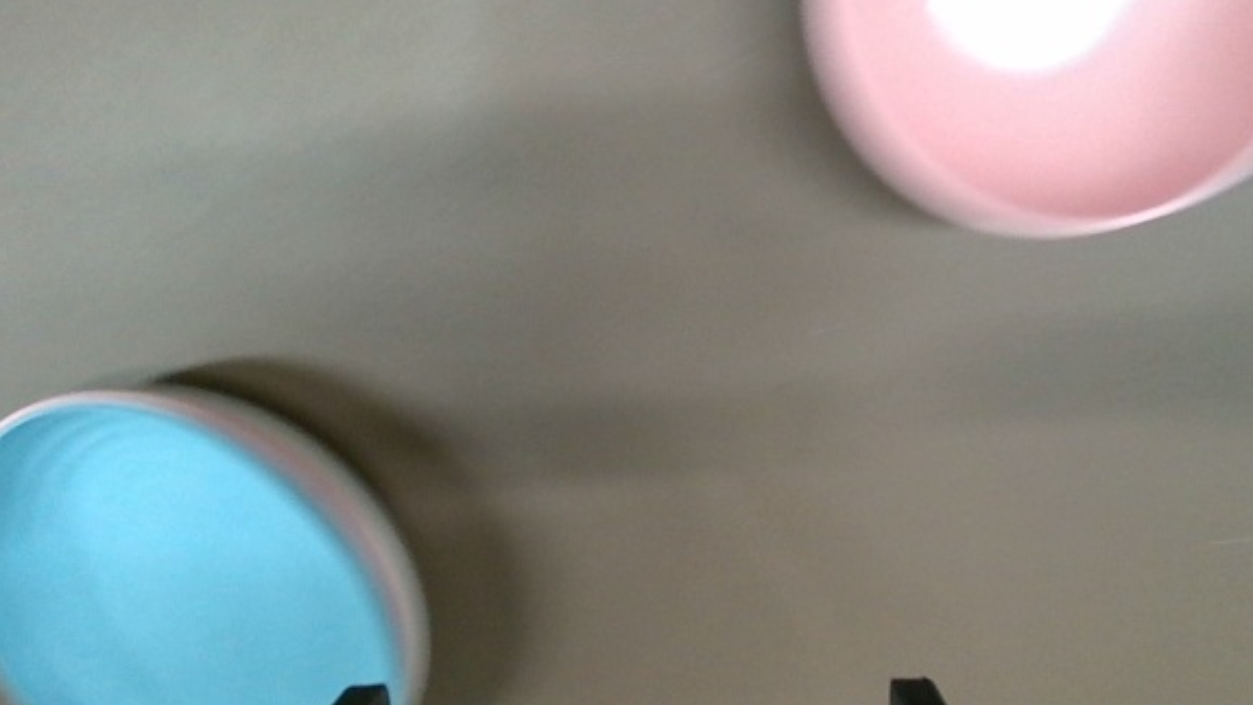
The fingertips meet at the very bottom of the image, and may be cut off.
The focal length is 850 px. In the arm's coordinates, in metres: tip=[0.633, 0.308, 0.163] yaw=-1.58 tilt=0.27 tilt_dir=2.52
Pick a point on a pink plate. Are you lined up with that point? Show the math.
Pink plate: at (1061, 44)
Spot straight below the gripper: (738, 397)
Offset right in the image: about 0.102 m
Offset up in the image: about 0.124 m
Image right, in the arm's axes = (cos(yaw), sin(yaw)) = (cos(-1.58), sin(-1.58)) = (-0.009, -1.000)
Image up, in the arm's axes = (-sin(yaw), cos(yaw)) = (1.000, -0.009)
Move = offset right * image right + offset up * image up = 0.102 * (-0.009, -1.000) + 0.124 * (1.000, -0.009) = (0.123, -0.103) m
New position = tip + move = (0.633, 0.308) + (0.123, -0.103) = (0.756, 0.205) m
Length of the move = sqrt(0.123^2 + (-0.103)^2) = 0.160 m
Lined up (within 0.02 m)? 0.160 >= 0.02, so no
